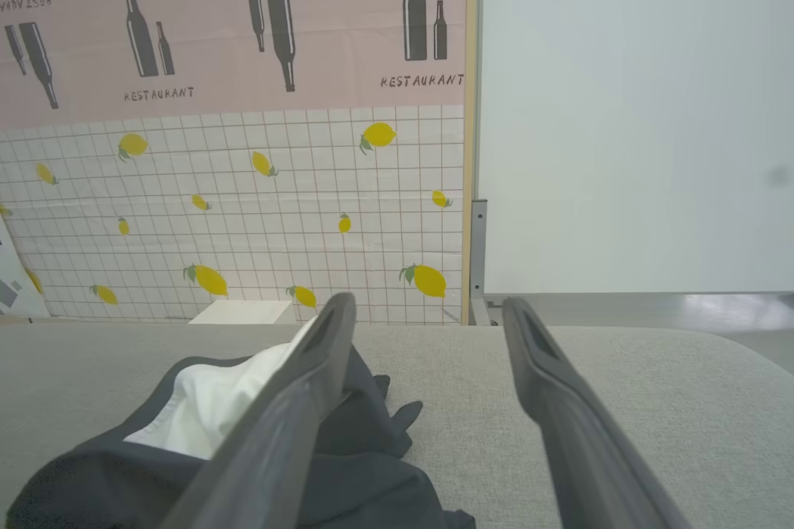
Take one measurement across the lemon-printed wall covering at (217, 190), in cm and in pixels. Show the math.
Physical size ≈ 45.5 cm
Endpoints: (217, 113), (217, 297)
Size in the image = 297 - 113 = 184 px
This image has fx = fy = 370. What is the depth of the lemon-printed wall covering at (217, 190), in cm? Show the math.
Depth = focal length · physical size / size in the image = 370 · 45.5 / 184 = 91.5 cm
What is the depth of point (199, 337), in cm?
42.6
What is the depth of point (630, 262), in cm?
101.0
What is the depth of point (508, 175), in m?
0.948
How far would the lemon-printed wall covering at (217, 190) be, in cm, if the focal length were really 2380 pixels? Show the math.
Depth = focal length · physical size / size in the image = 2380 · 45.5 / 184 = 588.5 cm
